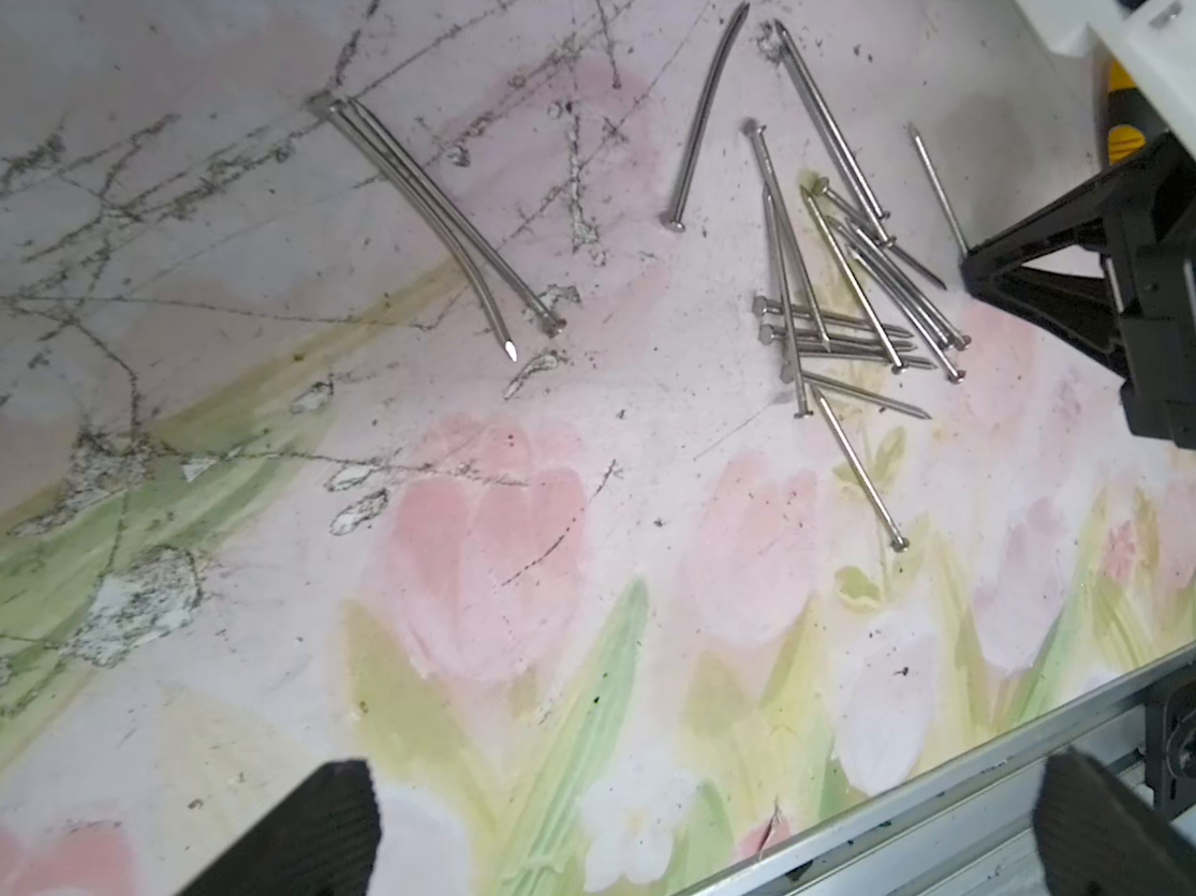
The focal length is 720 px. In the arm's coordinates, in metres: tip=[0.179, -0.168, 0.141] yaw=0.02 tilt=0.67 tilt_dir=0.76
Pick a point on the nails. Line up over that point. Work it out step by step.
Nails: at (862, 294)
Going straight down, the gripper lands at: (479, 568)
Offset right in the image ≈ 0.137 m
Offset up in the image ≈ 0.077 m
Image right, in the arm's axes = (cos(yaw), sin(yaw)) = (cos(0.02), sin(0.02)) = (1.000, 0.020)
Image up, in the arm's axes = (-sin(yaw), cos(yaw)) = (-0.020, 1.000)
Move = offset right × image right + offset up × image up = 0.137 × (1.000, 0.020) + 0.077 × (-0.020, 1.000) = (0.135, 0.080) m
New position = tip + move = (0.179, -0.168) + (0.135, 0.080) = (0.314, -0.088) m
Length of the move = √(0.135² + 0.080²) = 0.157 m
Lined up before the move (within 0.02 m)? 0.157 ≥ 0.02, so no
